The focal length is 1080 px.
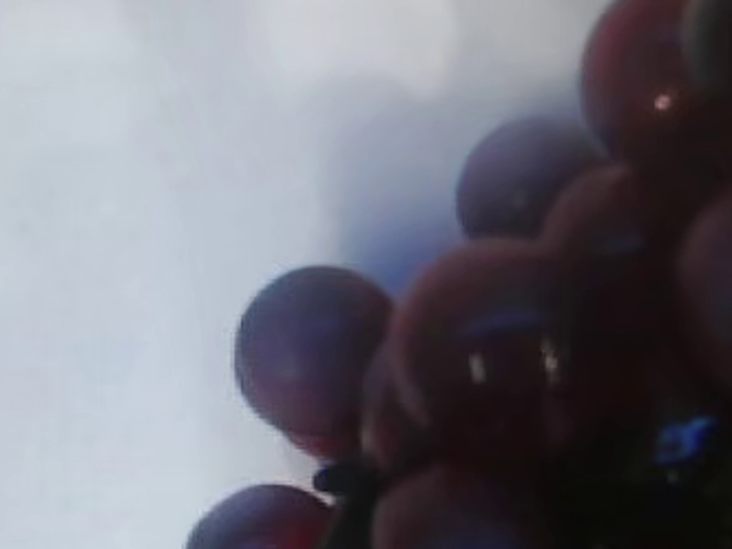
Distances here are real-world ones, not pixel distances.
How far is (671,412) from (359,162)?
0.060 metres

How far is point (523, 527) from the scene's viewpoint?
0.090 metres

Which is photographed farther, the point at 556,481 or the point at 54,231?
the point at 54,231

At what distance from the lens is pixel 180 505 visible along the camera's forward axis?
152 millimetres

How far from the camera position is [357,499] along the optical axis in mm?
108

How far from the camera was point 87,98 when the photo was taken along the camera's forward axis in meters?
0.144

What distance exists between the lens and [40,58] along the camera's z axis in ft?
0.471

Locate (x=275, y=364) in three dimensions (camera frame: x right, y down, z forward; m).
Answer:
(-0.010, 0.010, 0.120)

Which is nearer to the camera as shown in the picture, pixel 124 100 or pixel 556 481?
pixel 556 481

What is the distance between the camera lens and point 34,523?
155 mm

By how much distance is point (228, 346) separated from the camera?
0.147 meters

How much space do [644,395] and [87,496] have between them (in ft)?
0.291

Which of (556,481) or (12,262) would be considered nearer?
(556,481)

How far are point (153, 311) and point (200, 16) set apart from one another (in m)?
0.039

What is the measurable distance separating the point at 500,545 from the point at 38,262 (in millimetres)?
84

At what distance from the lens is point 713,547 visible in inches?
3.74

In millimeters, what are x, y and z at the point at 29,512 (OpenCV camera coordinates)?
(-46, 33, 155)

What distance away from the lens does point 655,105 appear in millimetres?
102

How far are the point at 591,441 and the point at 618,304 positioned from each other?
0.041 feet

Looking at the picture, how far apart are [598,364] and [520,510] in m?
0.014

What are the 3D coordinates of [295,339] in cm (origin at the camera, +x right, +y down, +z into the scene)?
(-0.8, 0.7, 12.0)
